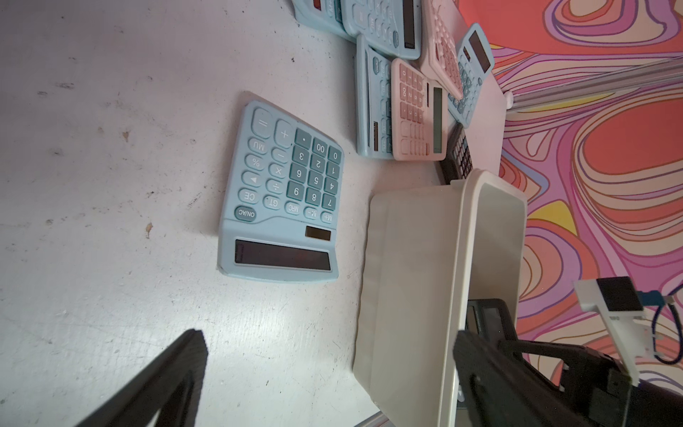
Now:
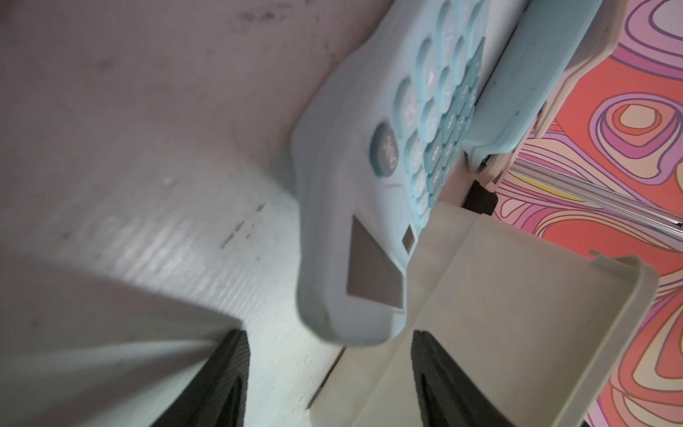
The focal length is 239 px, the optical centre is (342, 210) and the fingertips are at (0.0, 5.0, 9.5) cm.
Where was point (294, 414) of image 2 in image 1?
[336, 373]
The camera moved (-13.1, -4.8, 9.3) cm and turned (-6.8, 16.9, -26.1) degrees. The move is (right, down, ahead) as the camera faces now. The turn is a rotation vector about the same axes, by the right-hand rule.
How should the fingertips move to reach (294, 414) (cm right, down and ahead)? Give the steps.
Same point in image 1: (336, 373)
Lens distortion: small
With the camera's turn undone = (336, 373) rotated by (6.8, -16.9, 26.1) degrees = (199, 313)
Parallax in y = 313 - 414 = -101 px
Pixels from centre = 313 - 210 = 103 px
Depth = (focal length * move down - pixels from centre * move ahead) / parallax = (239 * (-4.8) - 103 * 9.3) / (-101) = (-1147.2 - 957.9) / (-101) = -2105.1 / (-101) = 20.8 cm
Right of the camera ~ -4.3 cm
Down from the camera ~ 16.7 cm
From the fingertips = (right, down, depth) - fingertips = (-4.3, 16.7, 20.8) - (0.0, 5.0, 9.5) = (-4.3, 11.7, 11.3) cm
Is that point where the fingertips would close? no
